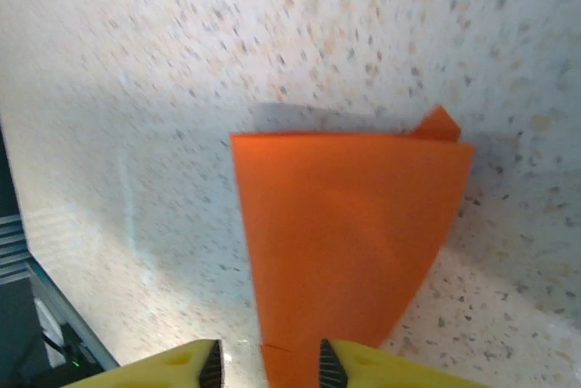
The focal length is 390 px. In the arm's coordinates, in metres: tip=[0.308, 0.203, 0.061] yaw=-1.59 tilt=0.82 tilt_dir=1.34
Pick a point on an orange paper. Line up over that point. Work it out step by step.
Orange paper: pixel (349, 213)
Where the gripper would land: (388, 285)
Gap right in the image ≈ -0.014 m
Gap up in the image ≈ 0.023 m
Image right, in the arm's axes = (cos(yaw), sin(yaw)) = (cos(-1.59), sin(-1.59)) = (-0.019, -1.000)
Image up, in the arm's axes = (-sin(yaw), cos(yaw)) = (1.000, -0.019)
Move = gap right × image right + gap up × image up = -0.014 × (-0.019, -1.000) + 0.023 × (1.000, -0.019) = (0.023, 0.014) m
New position = tip + move = (0.308, 0.203) + (0.023, 0.014) = (0.331, 0.217) m
Length of the move = √(0.023² + 0.014²) = 0.027 m
Lined up already (within 0.02 m)? 0.027 ≥ 0.02, so no
